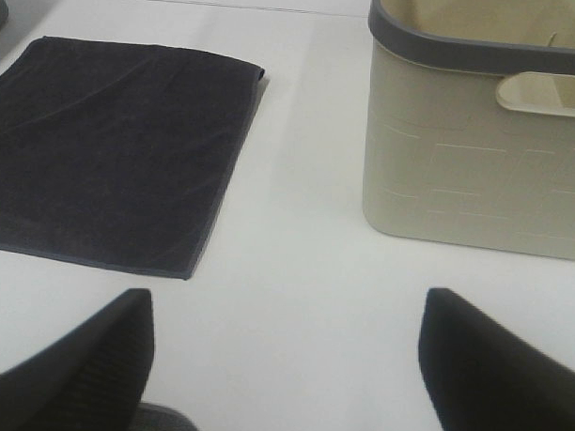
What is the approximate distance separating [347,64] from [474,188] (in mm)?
314

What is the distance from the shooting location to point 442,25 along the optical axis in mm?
594

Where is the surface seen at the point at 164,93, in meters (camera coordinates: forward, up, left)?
(0.567, 0.148, 0.149)

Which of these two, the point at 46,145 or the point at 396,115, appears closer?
the point at 396,115

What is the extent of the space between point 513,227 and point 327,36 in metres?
0.389

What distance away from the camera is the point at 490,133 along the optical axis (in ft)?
1.013

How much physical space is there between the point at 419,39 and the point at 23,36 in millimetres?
594

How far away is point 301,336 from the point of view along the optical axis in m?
0.377

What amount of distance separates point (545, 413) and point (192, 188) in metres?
0.429

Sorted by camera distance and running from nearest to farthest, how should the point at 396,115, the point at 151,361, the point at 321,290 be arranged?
the point at 151,361, the point at 396,115, the point at 321,290

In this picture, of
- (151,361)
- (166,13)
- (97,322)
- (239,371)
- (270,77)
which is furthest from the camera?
(166,13)

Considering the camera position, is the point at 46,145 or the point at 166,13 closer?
the point at 46,145

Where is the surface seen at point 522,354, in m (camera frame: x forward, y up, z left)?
(0.087, -0.025, -0.043)

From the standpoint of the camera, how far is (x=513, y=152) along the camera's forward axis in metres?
0.319

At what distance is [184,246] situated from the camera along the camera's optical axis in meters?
0.428

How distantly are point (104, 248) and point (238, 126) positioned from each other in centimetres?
20.0

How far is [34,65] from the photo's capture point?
600 millimetres

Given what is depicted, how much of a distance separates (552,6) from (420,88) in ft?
1.237

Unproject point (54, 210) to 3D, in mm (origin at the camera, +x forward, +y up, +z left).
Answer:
(454, 5, 223)

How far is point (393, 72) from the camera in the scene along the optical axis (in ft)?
0.971

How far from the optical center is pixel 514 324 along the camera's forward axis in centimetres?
38.3

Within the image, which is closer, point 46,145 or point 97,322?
point 97,322

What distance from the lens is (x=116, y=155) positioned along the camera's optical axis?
1.646 ft
